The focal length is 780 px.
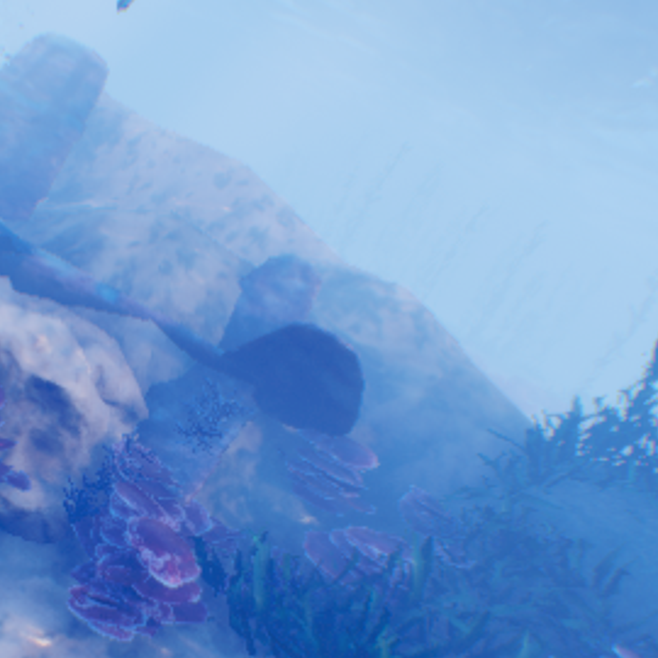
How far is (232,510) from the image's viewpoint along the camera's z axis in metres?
10.1

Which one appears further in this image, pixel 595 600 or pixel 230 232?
pixel 230 232

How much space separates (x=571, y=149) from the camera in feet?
188

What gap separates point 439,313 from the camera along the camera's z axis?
7206cm

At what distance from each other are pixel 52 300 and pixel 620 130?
41.1 m

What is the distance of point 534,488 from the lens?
11767mm

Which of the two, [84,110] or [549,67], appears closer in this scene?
[84,110]

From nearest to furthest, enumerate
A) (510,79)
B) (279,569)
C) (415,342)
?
(279,569) < (415,342) < (510,79)

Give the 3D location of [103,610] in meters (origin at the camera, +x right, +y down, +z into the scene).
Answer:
(-2.21, 2.80, 7.18)

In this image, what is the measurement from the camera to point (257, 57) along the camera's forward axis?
279ft

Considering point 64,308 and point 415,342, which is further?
point 415,342

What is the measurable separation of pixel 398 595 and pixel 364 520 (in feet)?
6.01

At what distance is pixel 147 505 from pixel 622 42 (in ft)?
102

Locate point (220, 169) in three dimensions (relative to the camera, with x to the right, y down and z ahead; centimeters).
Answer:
(-245, -325, 1758)

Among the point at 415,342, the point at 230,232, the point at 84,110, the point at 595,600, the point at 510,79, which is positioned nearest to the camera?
the point at 595,600

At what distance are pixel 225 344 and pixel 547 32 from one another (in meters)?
29.8

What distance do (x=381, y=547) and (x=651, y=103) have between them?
34748 millimetres

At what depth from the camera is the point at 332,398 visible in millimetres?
10691

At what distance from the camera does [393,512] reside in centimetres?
1145

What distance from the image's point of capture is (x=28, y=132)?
47.9 ft

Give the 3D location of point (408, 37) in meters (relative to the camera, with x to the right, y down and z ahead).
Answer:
(3.49, -15.01, 48.60)

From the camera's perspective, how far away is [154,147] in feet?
58.3

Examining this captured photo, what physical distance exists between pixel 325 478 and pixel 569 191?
66.7m
